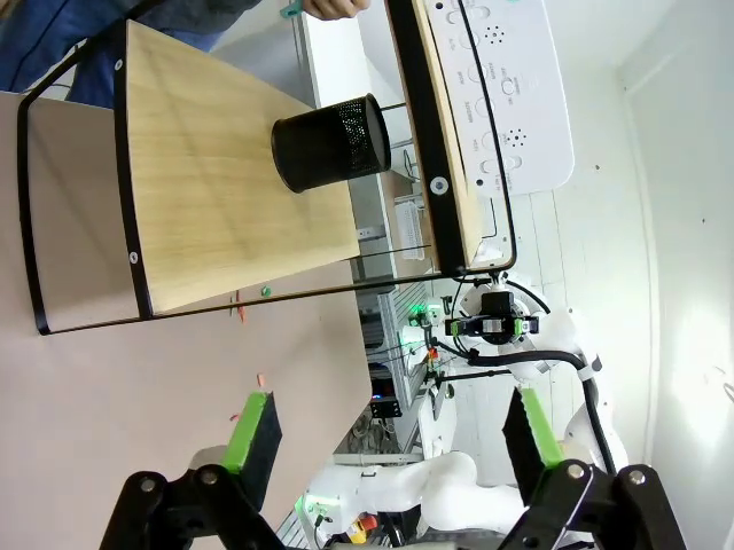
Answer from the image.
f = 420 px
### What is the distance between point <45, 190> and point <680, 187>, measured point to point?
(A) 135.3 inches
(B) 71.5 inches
(A) 135.3 inches

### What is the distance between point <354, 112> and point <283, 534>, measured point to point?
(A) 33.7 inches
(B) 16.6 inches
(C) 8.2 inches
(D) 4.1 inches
(A) 33.7 inches

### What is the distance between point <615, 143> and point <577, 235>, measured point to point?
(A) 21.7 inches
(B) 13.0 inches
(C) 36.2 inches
(C) 36.2 inches

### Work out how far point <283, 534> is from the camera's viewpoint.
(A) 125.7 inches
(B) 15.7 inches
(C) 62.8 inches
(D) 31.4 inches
(D) 31.4 inches

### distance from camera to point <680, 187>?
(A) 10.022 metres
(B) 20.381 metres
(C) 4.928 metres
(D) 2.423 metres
(D) 2.423 metres

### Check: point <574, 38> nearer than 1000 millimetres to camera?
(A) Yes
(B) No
(B) No

